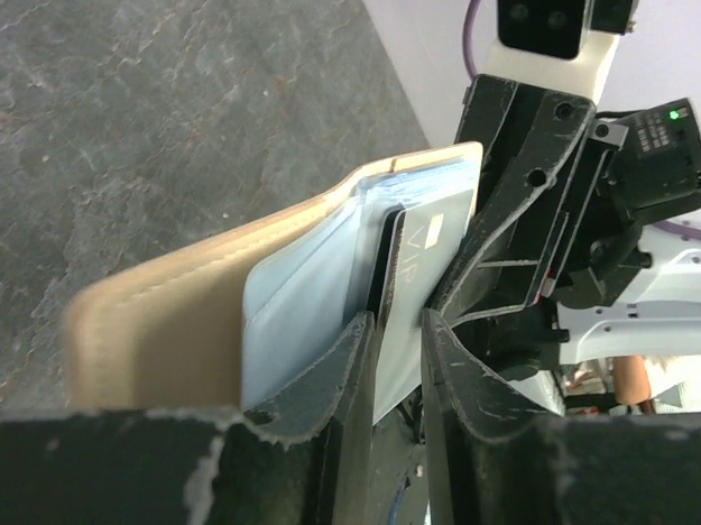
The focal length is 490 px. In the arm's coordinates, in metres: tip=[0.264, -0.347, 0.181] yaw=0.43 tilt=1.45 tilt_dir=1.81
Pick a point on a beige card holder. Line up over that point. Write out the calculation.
Beige card holder: pixel (156, 320)
Where the gripper would land: (387, 319)
Gap right in the picture ~ -0.074 m
Gap up in the picture ~ -0.022 m
Picture right, in the arm's axes = (cos(yaw), sin(yaw)) = (cos(0.43), sin(0.43)) = (0.909, 0.417)
Picture up, in the arm's axes = (-sin(yaw), cos(yaw)) = (-0.417, 0.909)
Move = gap right * picture right + gap up * picture up = -0.074 * (0.909, 0.417) + (-0.022) * (-0.417, 0.909) = (-0.058, -0.051) m
Goal = tip + move = (0.264, -0.347) + (-0.058, -0.051) = (0.206, -0.398) m
Length of the move = sqrt((-0.058)**2 + (-0.051)**2) = 0.077 m
Lined up before the move (within 0.02 m)? 0.077 >= 0.02, so no
